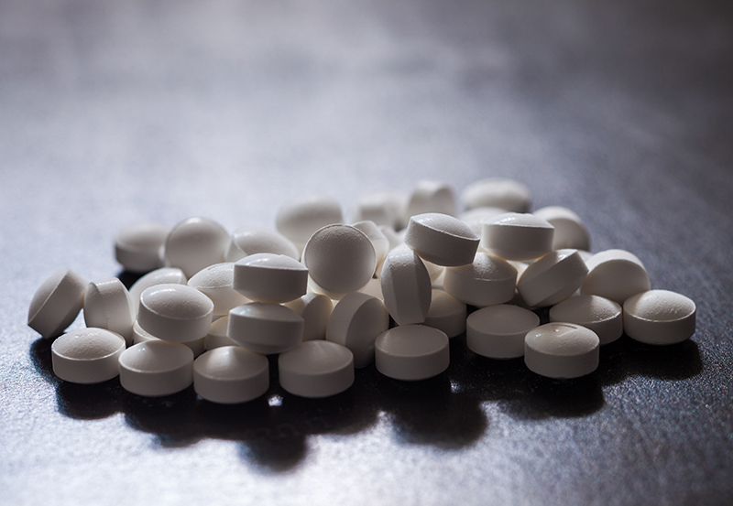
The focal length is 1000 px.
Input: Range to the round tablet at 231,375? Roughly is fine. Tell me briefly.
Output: In camera coordinates, the round tablet at 231,375 has a depth of 10 cm.
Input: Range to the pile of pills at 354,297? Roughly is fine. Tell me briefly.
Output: In camera coordinates, the pile of pills at 354,297 has a depth of 11 cm.
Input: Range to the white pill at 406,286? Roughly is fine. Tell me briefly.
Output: In camera coordinates, the white pill at 406,286 has a depth of 11 cm.
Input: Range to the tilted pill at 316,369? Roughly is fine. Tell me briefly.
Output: In camera coordinates, the tilted pill at 316,369 has a depth of 10 cm.
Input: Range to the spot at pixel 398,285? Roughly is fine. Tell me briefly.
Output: In camera coordinates, the spot at pixel 398,285 has a depth of 11 cm.
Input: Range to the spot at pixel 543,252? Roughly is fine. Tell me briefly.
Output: In camera coordinates, the spot at pixel 543,252 has a depth of 12 cm.
